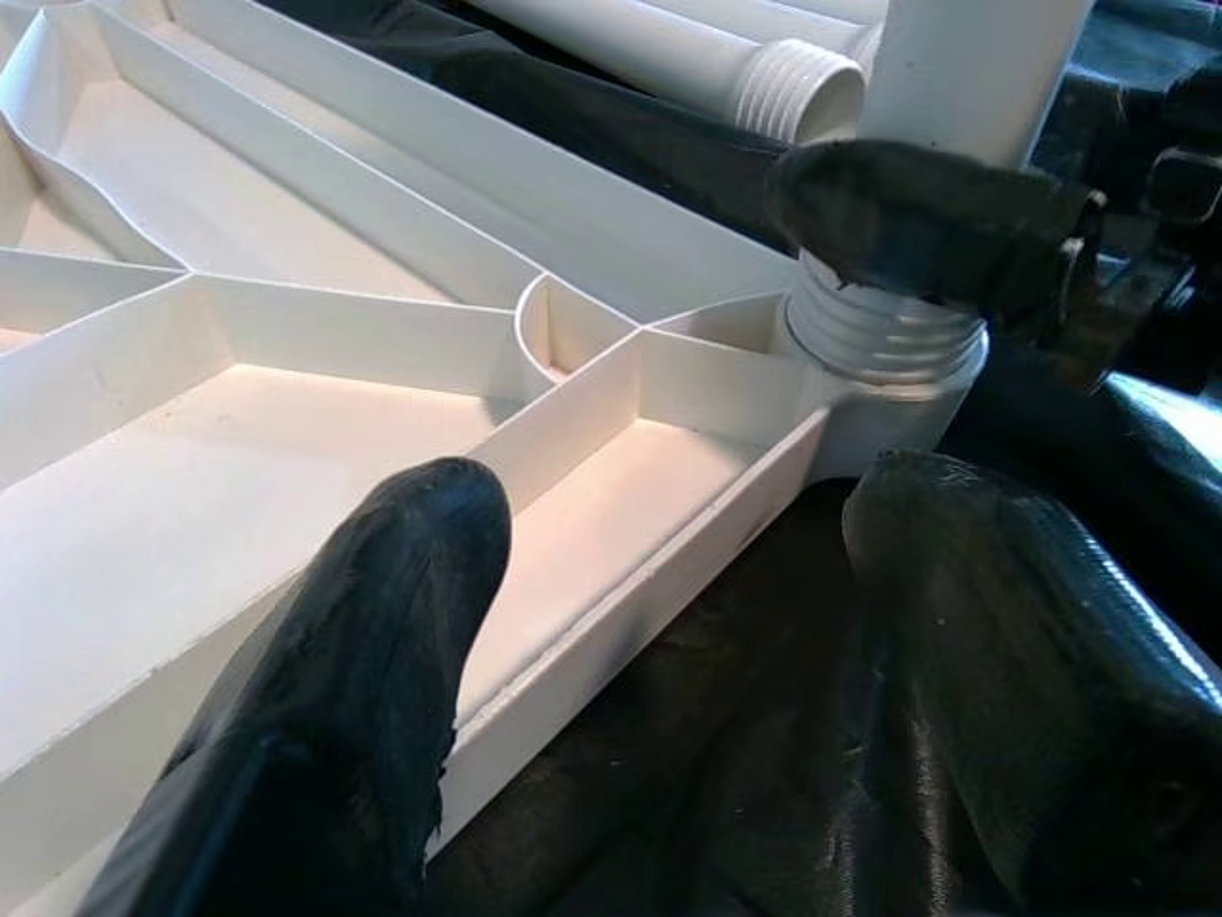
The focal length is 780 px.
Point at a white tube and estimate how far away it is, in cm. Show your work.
Pixel: (965, 81)
Endpoints: (880, 47), (1055, 85)
Apparent size = √((1055 - 880)² + (85 - 47)²) = 179 px
Physical size ≈ 3.2 cm
Distance = focal length × physical size / apparent size = 780 × 3.2 / 179 = 13.9 cm
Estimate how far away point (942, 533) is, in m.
0.078
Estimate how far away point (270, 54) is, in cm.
32.0
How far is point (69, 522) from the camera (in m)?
0.181
